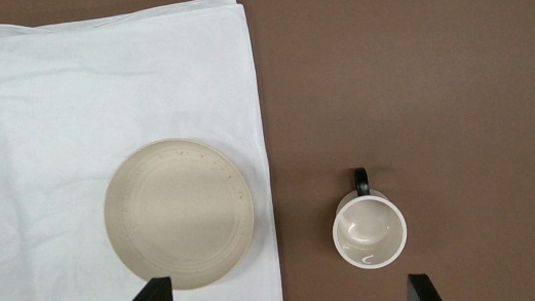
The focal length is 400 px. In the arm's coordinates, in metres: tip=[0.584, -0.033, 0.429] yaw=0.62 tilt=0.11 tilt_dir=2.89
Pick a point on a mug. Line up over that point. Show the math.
Mug: at (369, 232)
Spot straight below the gripper: (327, 167)
Error right in the picture: about 0.060 m
Error up in the picture: about -0.096 m
Picture right, in the arm's axes = (cos(yaw), sin(yaw)) = (cos(0.62), sin(0.62)) = (0.814, 0.581)
Picture up, in the arm's axes = (-sin(yaw), cos(yaw)) = (-0.581, 0.814)
Move = error right * picture right + error up * picture up = 0.060 * (0.814, 0.581) + (-0.096) * (-0.581, 0.814) = (0.105, -0.043) m
Target = tip + move = (0.584, -0.033) + (0.105, -0.043) = (0.689, -0.076) m
Distance to move = sqrt(0.105^2 + (-0.043)^2) = 0.113 m
Lined up before the move (within 0.02 m)? 0.113 >= 0.02, so no
